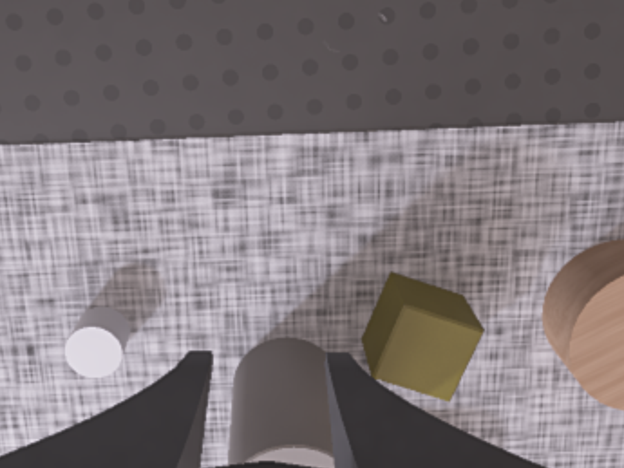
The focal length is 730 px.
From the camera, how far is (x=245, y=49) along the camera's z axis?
24.4 centimetres

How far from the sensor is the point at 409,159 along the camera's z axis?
261 mm

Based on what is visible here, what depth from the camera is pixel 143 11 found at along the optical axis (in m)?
0.238

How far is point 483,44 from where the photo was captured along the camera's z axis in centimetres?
24.9

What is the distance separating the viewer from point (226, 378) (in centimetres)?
28.6

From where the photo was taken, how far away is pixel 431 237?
271 millimetres
